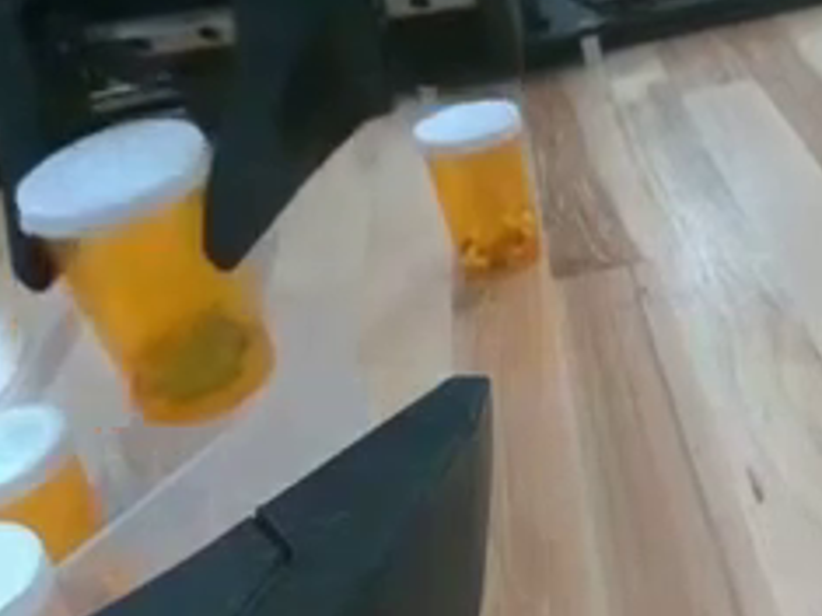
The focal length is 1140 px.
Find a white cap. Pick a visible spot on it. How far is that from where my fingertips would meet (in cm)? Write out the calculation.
Where the fingertips would meet: at (693, 422), depth ≈ 10.9 cm
White cap: at (138, 162), depth ≈ 26.8 cm
Forward = object depth - fingertip depth = 26.8 - 10.9 = 15.9 cm
Right of the fingertips ≈ -11.5 cm
Down from the fingertips ≈ -3.4 cm
Total distance = √(forward² + right² + down²) = √(15.9² + (-11.5)² + (-3.4)²) = 19.9 cm
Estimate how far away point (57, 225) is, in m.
0.253
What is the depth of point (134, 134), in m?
0.281
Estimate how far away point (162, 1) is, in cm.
31.2
